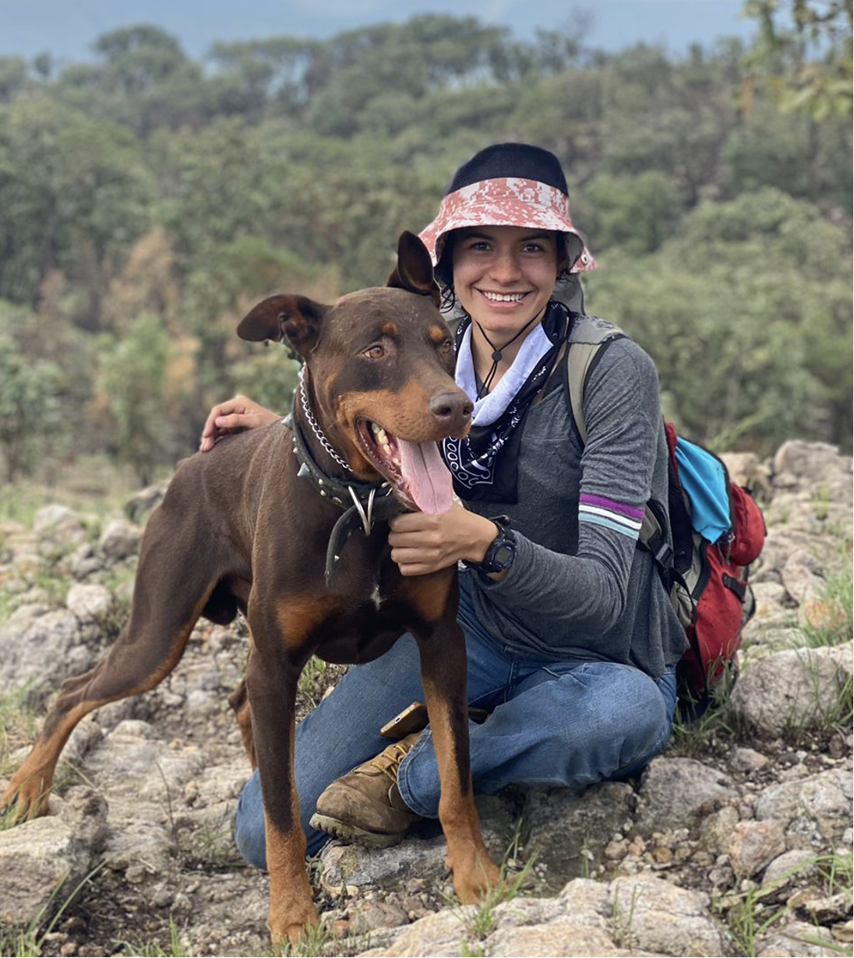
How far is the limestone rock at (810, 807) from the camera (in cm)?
332.6
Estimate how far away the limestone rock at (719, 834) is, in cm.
345.3
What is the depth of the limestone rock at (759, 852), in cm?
321.1
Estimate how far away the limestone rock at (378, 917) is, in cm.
332.4
